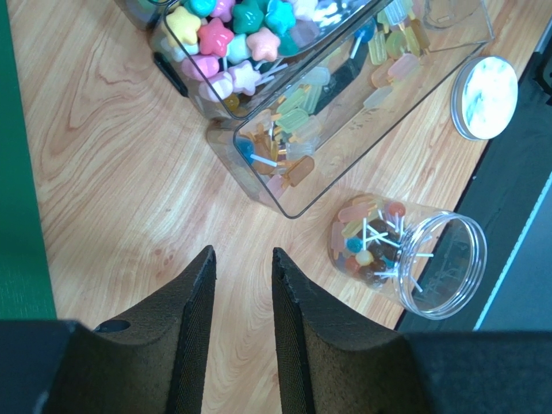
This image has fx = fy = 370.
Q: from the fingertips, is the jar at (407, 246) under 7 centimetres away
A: No.
